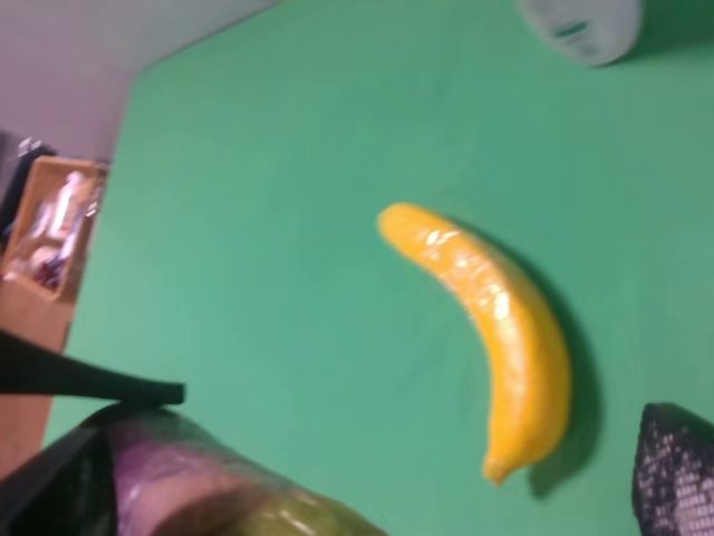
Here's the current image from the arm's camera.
**Question:** From where this photo was taken, how far away is pixel x=656, y=19? Use centimeters. Leave out the unit.
**Answer:** 36.6

**Question:** From where this photo was taken, how far away is the white bottle near x=580, y=25? Use centimeters. Leave out the unit.
**Answer:** 35.4

**Question:** From where this photo was taken, how far away is pixel x=623, y=457? Use centimeters. Leave out the unit.
**Answer:** 30.8

**Question:** From where this photo was taken, how far away is pixel x=640, y=35? Use centimeters. Leave out the unit.
**Answer:** 37.0

**Question:** From where this photo was taken, how far away is pixel x=438, y=139? Use centimeters. Leave out the unit.
**Answer:** 45.2

**Question:** From where this photo was taken, how far away is pixel x=639, y=89? Use centimeters. Leave out the unit.
**Answer:** 36.0

**Question:** Quick one: depth of pixel x=532, y=306? Use centimeters. Leave out the unit.
**Answer:** 33.5

**Question:** How far is pixel x=247, y=287 from me, looking through this camera? Use centimeters. Leave out the unit.
**Answer:** 54.7

